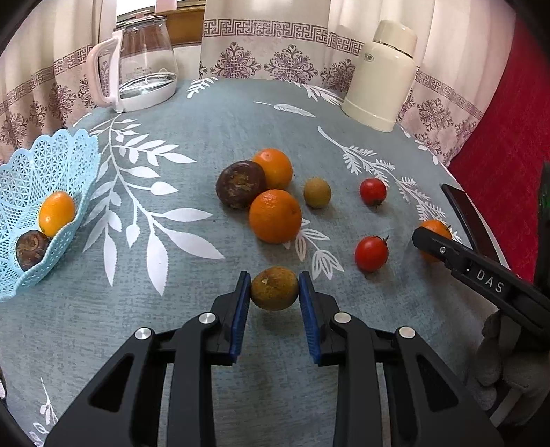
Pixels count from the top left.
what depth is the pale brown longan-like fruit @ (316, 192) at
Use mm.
186 mm
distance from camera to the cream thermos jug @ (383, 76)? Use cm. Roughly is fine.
30 cm
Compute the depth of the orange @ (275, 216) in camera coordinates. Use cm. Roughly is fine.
15 cm
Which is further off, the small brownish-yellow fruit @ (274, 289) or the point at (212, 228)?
the point at (212, 228)
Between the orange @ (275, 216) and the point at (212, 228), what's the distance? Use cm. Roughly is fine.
5 cm
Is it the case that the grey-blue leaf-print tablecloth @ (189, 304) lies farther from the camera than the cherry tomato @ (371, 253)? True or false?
false
